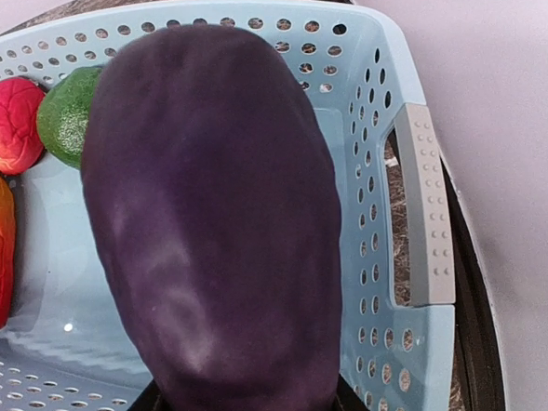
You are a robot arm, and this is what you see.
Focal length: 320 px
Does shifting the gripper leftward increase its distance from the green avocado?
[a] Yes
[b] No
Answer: [b]
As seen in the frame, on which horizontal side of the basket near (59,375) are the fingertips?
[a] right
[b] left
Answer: [a]
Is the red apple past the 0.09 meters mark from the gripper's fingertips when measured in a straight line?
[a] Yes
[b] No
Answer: [a]
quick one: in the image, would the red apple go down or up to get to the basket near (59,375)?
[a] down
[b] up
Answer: [a]
